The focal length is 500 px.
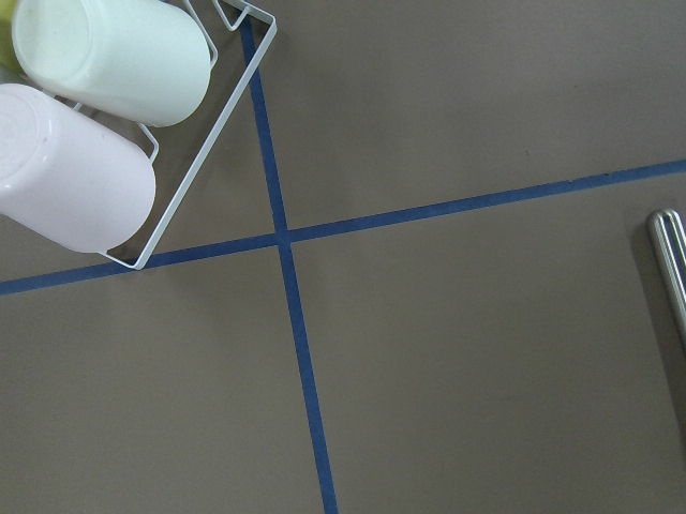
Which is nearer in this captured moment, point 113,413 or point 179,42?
point 179,42

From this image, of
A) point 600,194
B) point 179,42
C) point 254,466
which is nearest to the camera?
point 179,42

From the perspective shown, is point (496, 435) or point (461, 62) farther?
point (461, 62)

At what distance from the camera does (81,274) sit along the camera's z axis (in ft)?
1.244

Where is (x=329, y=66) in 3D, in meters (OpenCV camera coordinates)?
(-0.011, -0.157, 0.406)

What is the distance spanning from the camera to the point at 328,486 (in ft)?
1.205

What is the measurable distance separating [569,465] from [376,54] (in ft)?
1.164

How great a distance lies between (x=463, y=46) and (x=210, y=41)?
205 mm

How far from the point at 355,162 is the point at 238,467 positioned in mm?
248

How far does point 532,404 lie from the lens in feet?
1.240

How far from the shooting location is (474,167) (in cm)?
39.9

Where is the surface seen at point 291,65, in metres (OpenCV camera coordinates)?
(-0.043, -0.158, 0.405)

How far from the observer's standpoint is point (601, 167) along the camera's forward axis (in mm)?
402

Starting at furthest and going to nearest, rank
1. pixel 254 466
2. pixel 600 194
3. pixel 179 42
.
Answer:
pixel 600 194, pixel 254 466, pixel 179 42

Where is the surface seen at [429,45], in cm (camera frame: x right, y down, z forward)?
(7.0, -17.7, 41.0)

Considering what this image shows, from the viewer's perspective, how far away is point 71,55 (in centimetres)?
23.8

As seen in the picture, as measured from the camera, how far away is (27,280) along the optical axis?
1.237ft

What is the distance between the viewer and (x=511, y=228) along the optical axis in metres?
0.394

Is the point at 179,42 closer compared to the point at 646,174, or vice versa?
the point at 179,42

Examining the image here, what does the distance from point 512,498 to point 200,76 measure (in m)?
0.364

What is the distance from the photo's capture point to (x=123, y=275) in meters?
0.380

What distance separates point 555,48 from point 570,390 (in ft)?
0.909

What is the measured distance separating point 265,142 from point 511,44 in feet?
0.720
